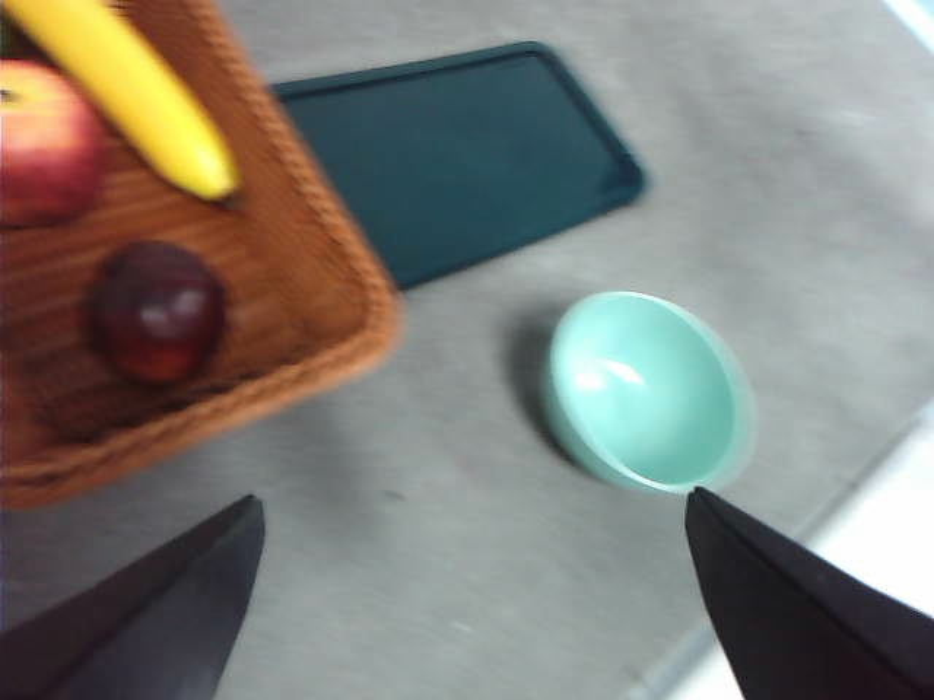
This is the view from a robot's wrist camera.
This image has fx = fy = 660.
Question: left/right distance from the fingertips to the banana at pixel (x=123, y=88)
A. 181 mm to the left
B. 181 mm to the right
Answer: A. 181 mm to the left

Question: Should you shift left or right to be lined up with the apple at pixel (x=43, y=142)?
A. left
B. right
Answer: A. left

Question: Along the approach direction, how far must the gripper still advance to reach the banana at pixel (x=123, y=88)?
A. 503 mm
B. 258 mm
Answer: B. 258 mm

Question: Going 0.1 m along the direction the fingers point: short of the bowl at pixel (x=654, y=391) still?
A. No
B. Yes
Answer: B. Yes

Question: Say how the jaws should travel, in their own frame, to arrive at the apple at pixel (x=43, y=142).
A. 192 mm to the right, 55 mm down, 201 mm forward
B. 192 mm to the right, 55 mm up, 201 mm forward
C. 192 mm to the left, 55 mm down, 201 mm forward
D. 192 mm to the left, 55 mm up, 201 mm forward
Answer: D. 192 mm to the left, 55 mm up, 201 mm forward

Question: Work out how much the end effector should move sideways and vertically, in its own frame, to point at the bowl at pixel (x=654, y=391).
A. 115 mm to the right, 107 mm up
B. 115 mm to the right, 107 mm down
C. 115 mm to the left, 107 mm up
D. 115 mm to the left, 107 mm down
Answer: B. 115 mm to the right, 107 mm down

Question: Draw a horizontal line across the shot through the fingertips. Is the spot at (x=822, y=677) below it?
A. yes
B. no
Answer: A. yes

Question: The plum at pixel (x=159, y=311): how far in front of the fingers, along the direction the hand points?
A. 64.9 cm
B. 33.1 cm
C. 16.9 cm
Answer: C. 16.9 cm

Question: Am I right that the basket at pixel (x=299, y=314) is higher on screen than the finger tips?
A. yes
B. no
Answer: A. yes

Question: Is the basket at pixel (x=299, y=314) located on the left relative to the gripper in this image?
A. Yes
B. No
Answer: A. Yes

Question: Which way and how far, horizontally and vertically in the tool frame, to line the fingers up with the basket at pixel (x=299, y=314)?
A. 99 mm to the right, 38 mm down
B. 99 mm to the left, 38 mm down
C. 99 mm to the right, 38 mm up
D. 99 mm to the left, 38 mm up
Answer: B. 99 mm to the left, 38 mm down

